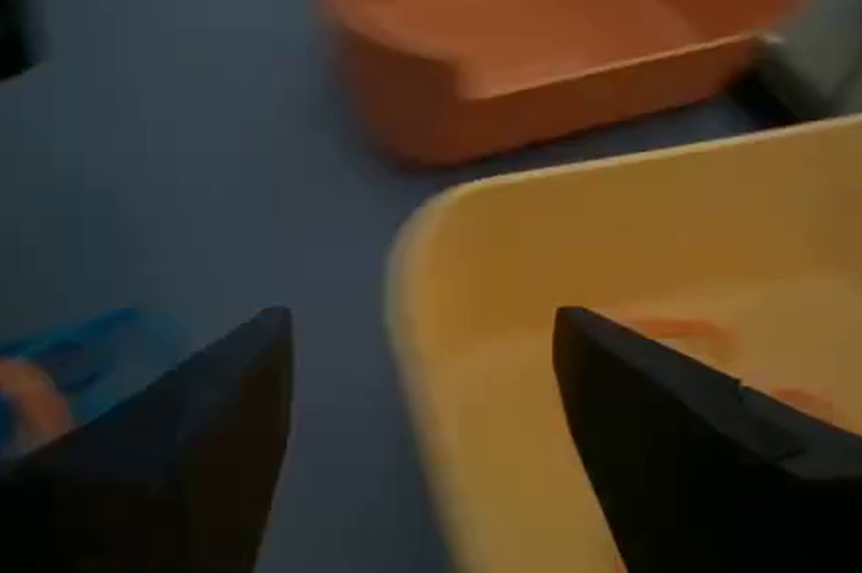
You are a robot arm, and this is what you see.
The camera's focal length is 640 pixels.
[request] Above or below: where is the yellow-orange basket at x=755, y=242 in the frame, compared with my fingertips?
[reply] In the frame, the yellow-orange basket at x=755, y=242 is above the fingertips.
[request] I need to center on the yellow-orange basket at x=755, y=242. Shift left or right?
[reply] Right, no doubt.
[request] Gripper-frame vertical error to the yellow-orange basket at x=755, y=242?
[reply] You'd move 2.6 centimetres down.
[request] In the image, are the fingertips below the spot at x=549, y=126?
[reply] Yes.
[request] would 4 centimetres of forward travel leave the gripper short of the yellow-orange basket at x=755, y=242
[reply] yes
